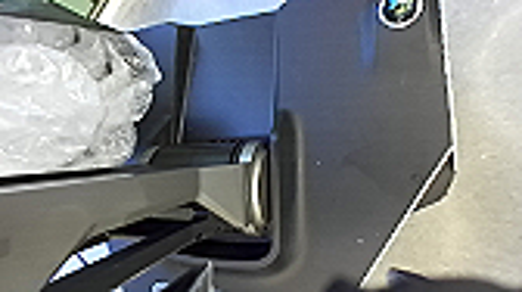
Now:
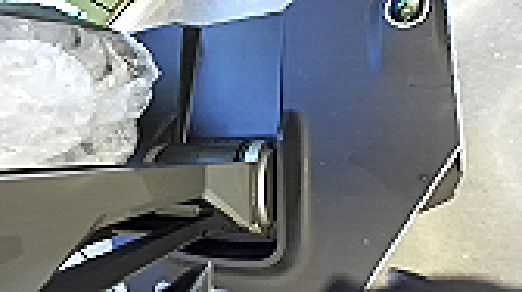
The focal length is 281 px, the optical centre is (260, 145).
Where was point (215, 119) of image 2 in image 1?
[212, 120]
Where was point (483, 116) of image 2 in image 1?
[466, 68]
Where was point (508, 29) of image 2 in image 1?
out of view
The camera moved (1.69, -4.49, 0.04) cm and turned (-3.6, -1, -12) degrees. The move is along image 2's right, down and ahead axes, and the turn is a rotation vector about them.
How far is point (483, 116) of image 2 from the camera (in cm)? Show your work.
In image 1: (466, 68)
Lens distortion: small
With the camera's turn undone = (466, 68) rotated by (3.6, 1, 12) degrees = (490, 94)
Shift in y = 94 - 116 = -22 px
Pixels from centre = 94 - 145 = -51 px
Depth = (focal length × move down - pixels from centre × move ahead) / shift = (281 × (-4.49) - (-51) × 0.04) / (-22) = (-1261.69 - (-2.04)) / (-22) = -1259.65 / (-22) = 57.3 cm
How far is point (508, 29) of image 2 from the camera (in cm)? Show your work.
In image 1: out of view, so can't triangulate
Depth by eye ≈ 55.8 cm
